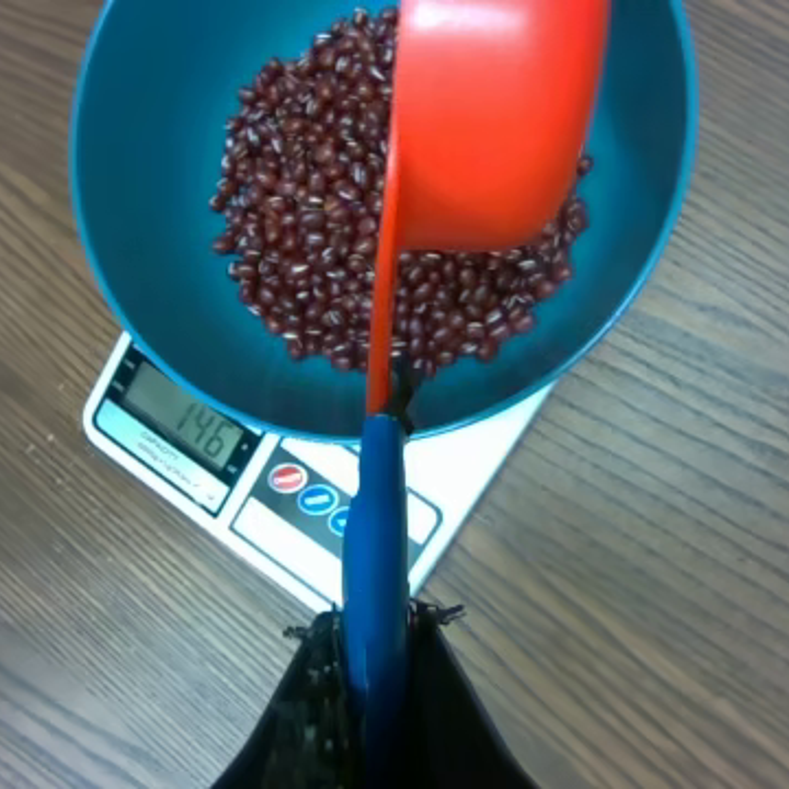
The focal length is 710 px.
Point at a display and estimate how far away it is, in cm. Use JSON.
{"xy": [209, 435], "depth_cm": 27.9}
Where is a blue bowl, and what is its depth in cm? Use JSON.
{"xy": [174, 53], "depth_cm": 22.1}
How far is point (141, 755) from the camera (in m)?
0.296
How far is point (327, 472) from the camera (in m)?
0.265
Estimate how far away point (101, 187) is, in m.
0.204
